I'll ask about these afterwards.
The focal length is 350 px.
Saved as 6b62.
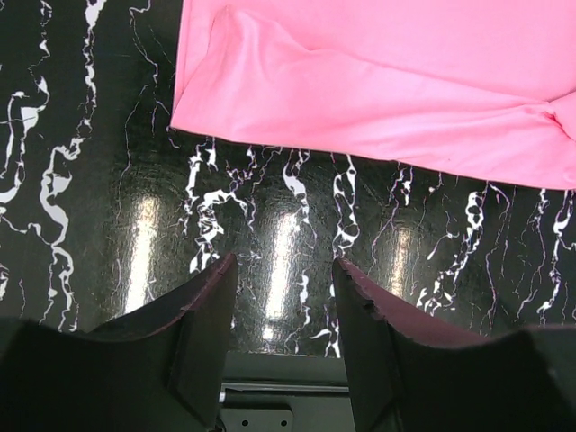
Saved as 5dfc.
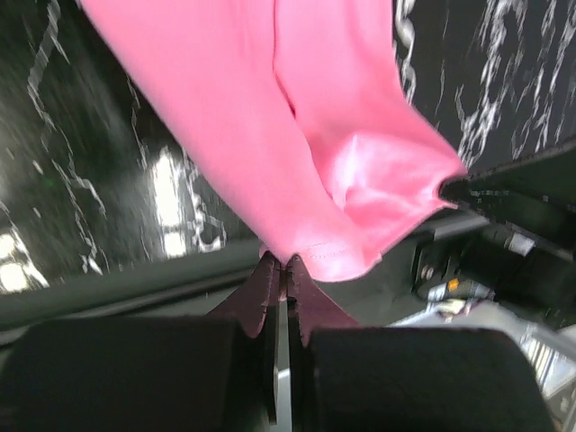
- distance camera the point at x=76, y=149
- I'd estimate 223 mm.
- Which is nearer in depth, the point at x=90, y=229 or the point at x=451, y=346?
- The point at x=451, y=346 is nearer the lens.
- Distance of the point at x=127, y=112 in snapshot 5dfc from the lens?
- It's about 231 mm away.
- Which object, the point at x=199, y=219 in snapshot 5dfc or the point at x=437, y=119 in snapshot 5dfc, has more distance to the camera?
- That would be the point at x=437, y=119 in snapshot 5dfc.
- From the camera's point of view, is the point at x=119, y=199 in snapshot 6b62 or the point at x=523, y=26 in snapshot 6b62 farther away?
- Probably the point at x=523, y=26 in snapshot 6b62.
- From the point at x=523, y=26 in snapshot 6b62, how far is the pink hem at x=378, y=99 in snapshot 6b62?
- That's roughly 210 mm.
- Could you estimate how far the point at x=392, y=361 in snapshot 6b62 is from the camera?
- That's 67 mm.
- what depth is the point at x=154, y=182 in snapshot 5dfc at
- I'd estimate 254 mm.
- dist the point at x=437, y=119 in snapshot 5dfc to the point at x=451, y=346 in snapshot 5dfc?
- About 389 mm, straight-line.
